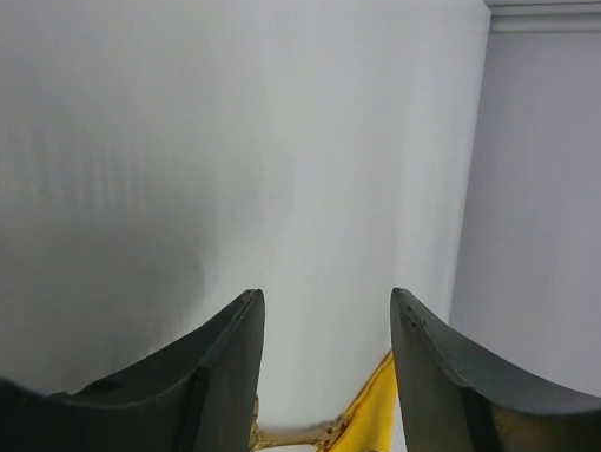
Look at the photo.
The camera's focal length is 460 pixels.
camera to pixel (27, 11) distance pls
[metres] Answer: roughly 0.088 m
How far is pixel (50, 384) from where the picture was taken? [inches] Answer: roughly 4.1 in
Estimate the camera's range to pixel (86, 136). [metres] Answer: roughly 0.103 m
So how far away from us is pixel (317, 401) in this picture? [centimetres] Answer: roughly 25.2 cm
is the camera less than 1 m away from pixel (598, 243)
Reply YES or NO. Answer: YES
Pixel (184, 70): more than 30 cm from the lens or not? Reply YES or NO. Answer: NO
